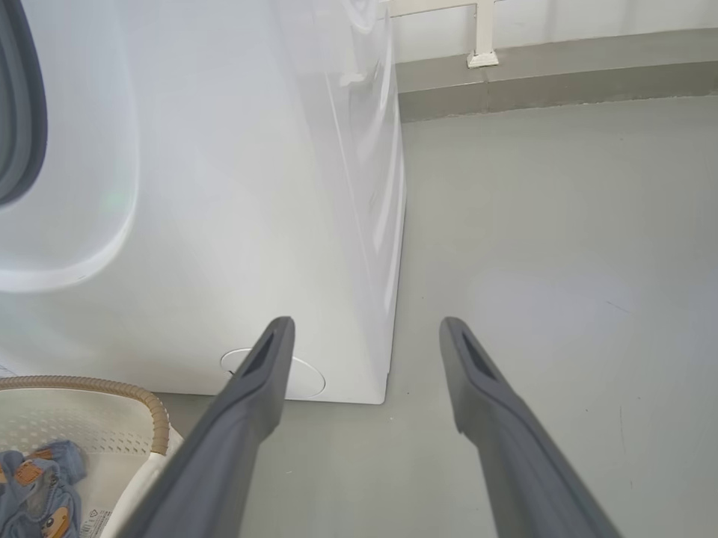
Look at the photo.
The camera is separated from the point at (677, 283) by forty-two centimetres.
Weighing the point at (73, 143) against the wall skirting at pixel (588, 74) for camera distance, the nearer is the point at (73, 143).
In this image, the depth of the point at (379, 259) is roughly thirty-four centimetres.
Out of the washing machine at pixel (213, 186) and the point at (531, 279), closest to the camera is the washing machine at pixel (213, 186).
